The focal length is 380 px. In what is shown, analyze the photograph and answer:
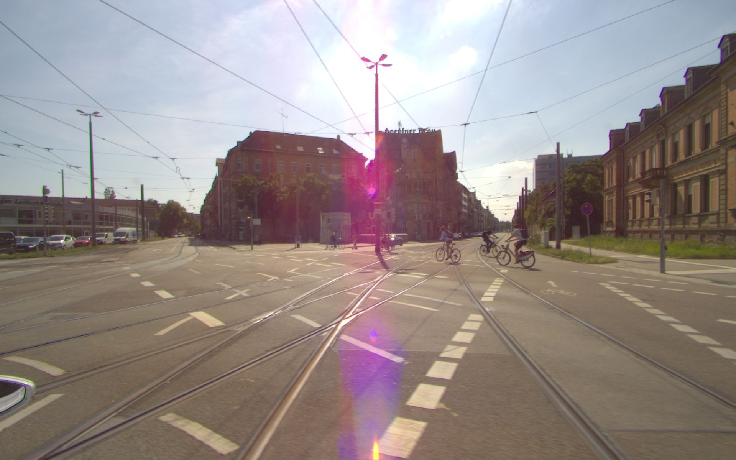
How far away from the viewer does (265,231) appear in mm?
66521

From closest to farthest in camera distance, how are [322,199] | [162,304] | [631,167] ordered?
[162,304] → [631,167] → [322,199]

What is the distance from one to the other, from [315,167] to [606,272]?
60.2 meters

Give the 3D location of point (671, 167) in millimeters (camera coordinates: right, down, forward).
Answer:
(25524, -5593, 31667)

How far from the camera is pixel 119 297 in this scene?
9.11 metres

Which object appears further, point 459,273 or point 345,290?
point 459,273

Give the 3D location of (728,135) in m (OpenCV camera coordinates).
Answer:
(21.56, -5.87, 22.54)

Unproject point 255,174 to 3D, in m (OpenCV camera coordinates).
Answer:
(-19.74, -10.45, 65.72)

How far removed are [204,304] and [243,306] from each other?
966 mm

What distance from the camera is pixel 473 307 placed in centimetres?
775

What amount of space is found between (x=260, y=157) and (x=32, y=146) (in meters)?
48.6

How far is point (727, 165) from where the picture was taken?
2253 cm

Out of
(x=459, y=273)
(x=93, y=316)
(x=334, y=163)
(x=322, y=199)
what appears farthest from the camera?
(x=334, y=163)

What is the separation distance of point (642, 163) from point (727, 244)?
2208 cm

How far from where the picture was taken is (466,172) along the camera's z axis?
26.6 meters

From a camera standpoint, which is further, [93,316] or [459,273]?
[459,273]

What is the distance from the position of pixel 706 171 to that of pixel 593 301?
26.7 m

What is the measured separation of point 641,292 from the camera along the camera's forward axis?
10.1m

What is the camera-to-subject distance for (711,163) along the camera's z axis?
85.0 feet

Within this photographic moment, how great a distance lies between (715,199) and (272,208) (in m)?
53.8

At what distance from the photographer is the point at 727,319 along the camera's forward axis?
22.6 feet

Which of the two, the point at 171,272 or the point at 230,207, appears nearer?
the point at 171,272

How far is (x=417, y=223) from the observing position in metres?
78.3
